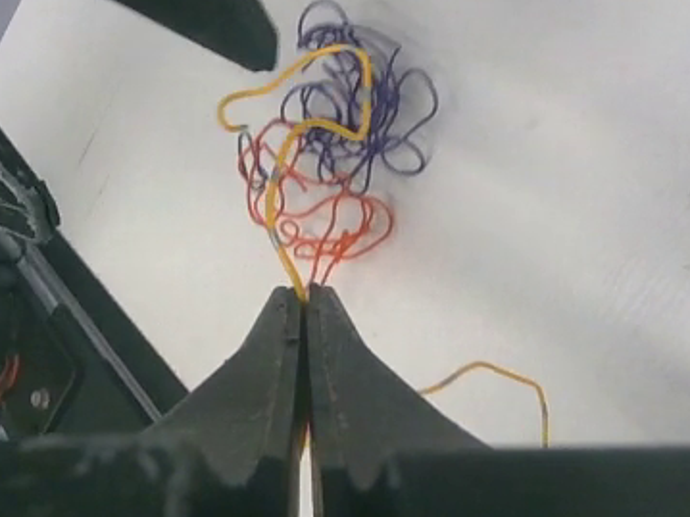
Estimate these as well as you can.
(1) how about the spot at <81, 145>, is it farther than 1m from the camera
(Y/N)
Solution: N
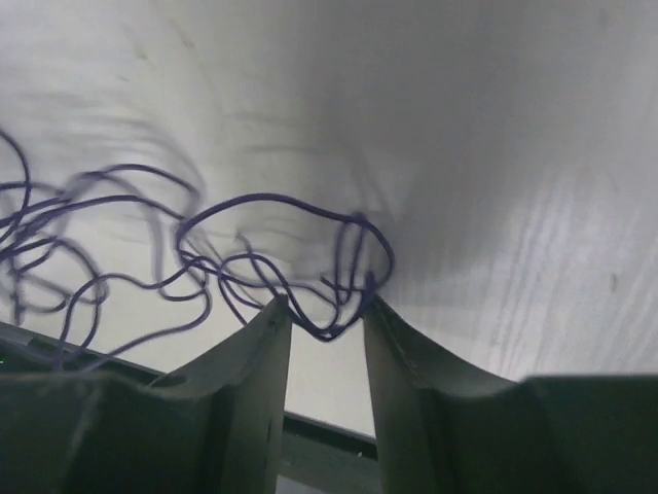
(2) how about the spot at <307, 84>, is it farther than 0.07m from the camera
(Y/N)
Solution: Y
